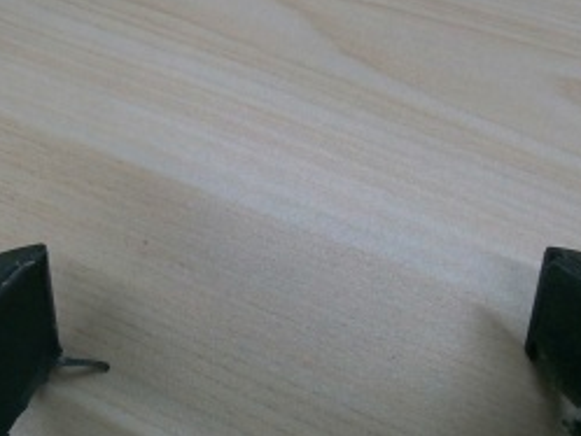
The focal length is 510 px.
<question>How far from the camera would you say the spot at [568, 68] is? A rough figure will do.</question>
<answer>~0.14 m</answer>
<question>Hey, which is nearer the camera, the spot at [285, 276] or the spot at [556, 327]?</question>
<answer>The spot at [556, 327]</answer>
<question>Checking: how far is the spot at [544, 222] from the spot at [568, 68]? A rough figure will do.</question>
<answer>~0.05 m</answer>
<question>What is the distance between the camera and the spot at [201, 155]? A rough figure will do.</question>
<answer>~0.12 m</answer>
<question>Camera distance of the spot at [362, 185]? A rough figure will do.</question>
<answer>~0.12 m</answer>
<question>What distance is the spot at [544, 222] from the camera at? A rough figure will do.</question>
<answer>~0.12 m</answer>
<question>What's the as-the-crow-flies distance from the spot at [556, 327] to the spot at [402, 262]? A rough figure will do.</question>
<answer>~0.03 m</answer>
